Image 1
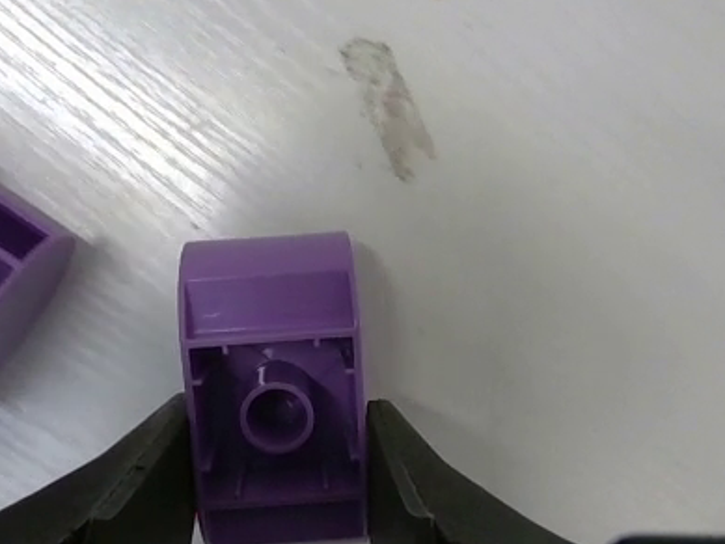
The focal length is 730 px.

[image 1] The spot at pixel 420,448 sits eleven centimetres from the camera.
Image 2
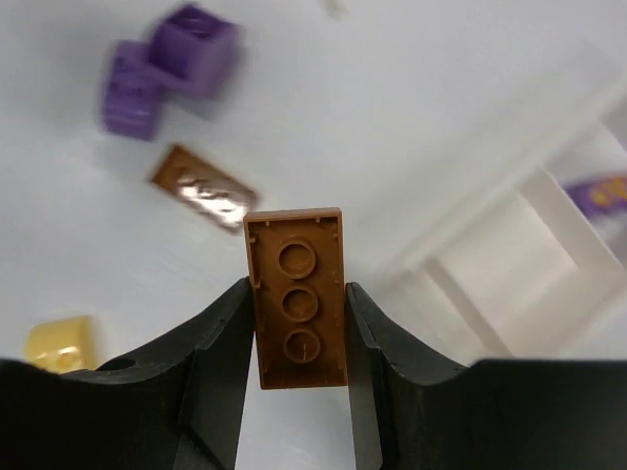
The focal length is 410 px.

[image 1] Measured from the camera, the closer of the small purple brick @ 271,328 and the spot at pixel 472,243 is the small purple brick @ 271,328.
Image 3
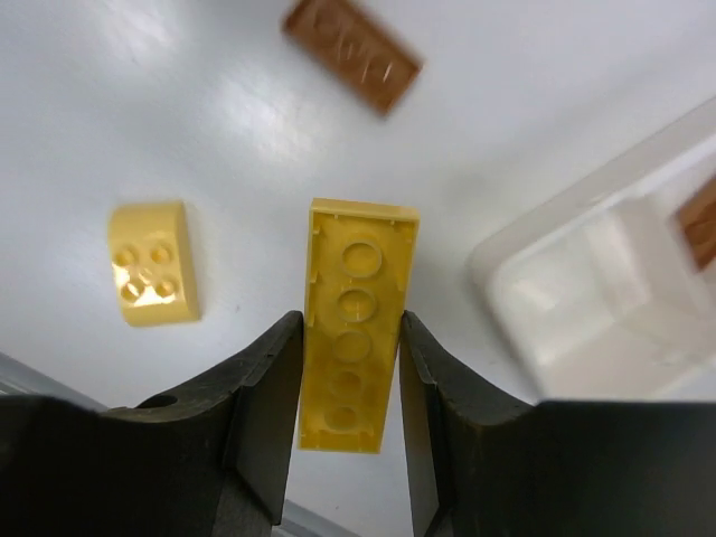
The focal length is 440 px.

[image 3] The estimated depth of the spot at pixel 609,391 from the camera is twenty-two centimetres.
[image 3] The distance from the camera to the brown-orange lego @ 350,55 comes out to twenty-one centimetres.
